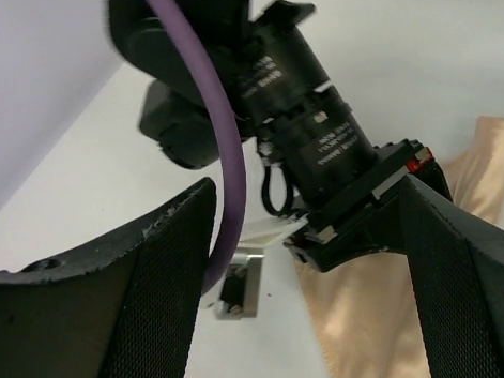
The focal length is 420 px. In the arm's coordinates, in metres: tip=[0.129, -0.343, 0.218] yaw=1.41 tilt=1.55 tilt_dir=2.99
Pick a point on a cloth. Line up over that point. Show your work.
Cloth: at (362, 303)
Going straight down, the gripper lands at: (428, 322)
Gap right in the picture ≈ -0.048 m
Gap up in the picture ≈ 0.019 m
Picture right, in the arm's axes = (cos(yaw), sin(yaw)) = (cos(1.41), sin(1.41)) = (0.160, 0.987)
Picture up, in the arm's axes = (-sin(yaw), cos(yaw)) = (-0.987, 0.160)
Move = gap right * picture right + gap up * picture up = -0.048 * (0.160, 0.987) + 0.019 * (-0.987, 0.160) = (-0.026, -0.044) m
Target = tip + move = (0.129, -0.343) + (-0.026, -0.044) = (0.103, -0.387) m
Distance to move = sqrt((-0.026)^2 + (-0.044)^2) = 0.051 m
Lined up already (within 0.02 m)? 0.051 >= 0.02, so no
